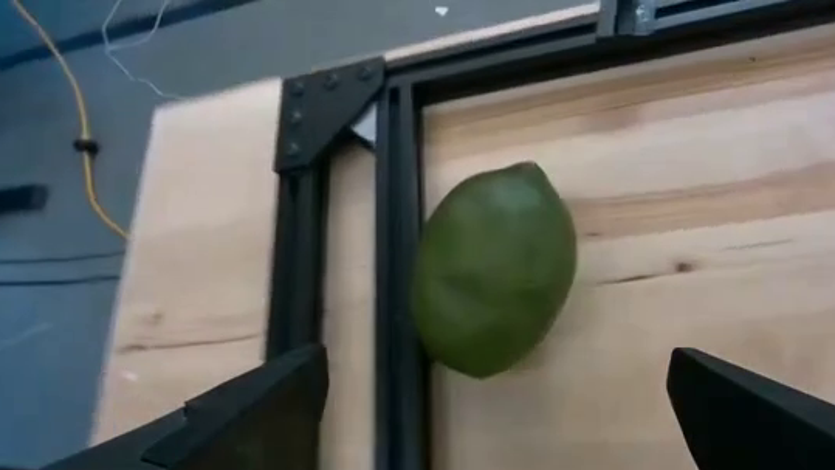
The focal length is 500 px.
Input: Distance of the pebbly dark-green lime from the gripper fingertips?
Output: ~3.2 inches
